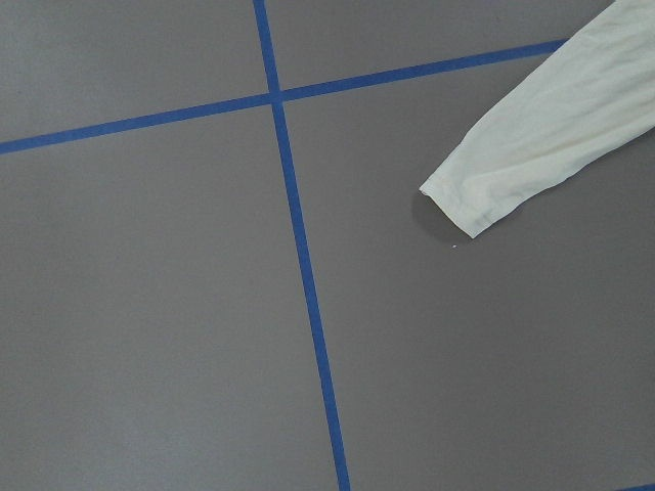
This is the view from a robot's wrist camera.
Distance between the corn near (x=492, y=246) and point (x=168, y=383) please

No corn in this image

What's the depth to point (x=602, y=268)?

41.7 cm

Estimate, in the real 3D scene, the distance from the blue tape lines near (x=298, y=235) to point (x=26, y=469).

32.4 cm

